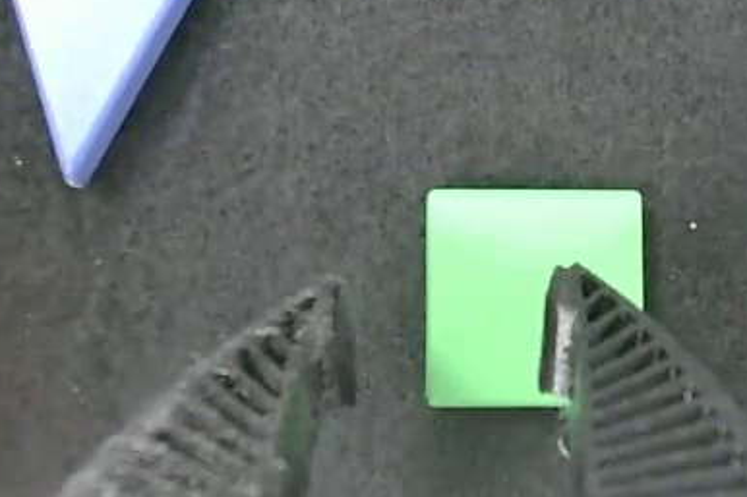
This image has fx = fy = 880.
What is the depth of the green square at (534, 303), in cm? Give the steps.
Physical span: about 3.6 cm
Opposite edges: (534, 188), (534, 407)
Span in the image = 407 - 188 = 219 px
Depth = focal length * physical span / span in the image = 880 * 3.6 / 219 = 14.5 cm
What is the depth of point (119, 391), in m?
0.149
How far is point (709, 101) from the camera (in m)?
0.154
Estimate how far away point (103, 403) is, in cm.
14.9
